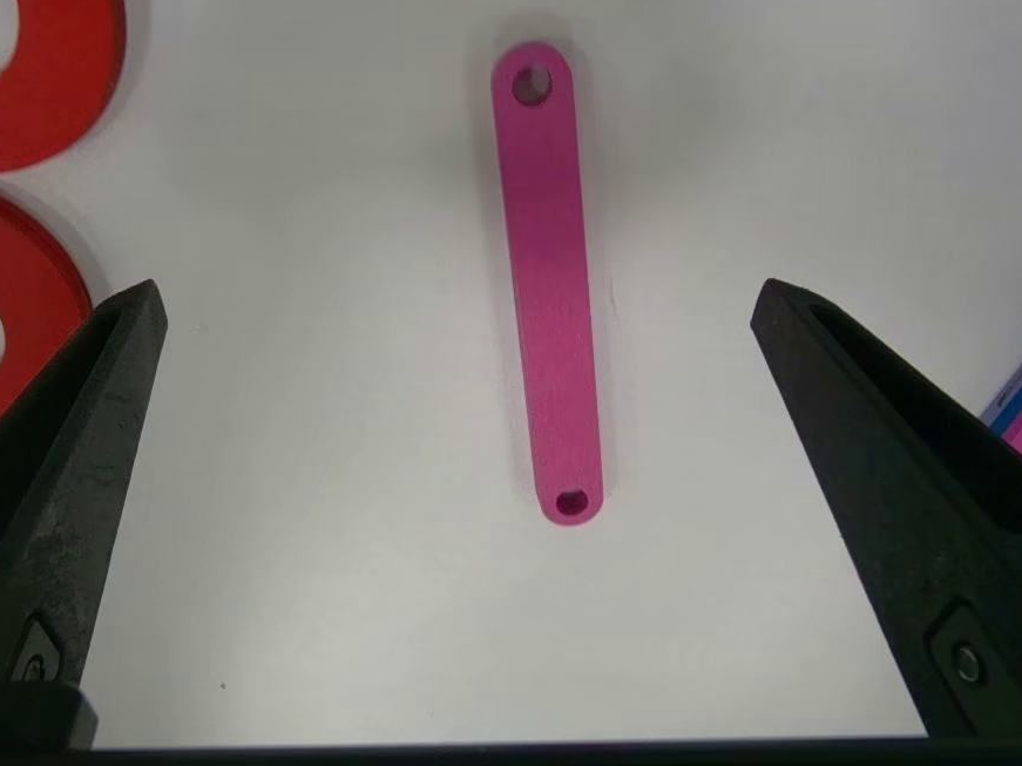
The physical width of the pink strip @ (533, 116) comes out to 0.02 m.
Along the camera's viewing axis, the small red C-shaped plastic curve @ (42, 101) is 0.17 m out.
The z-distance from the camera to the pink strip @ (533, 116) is 0.17 m.
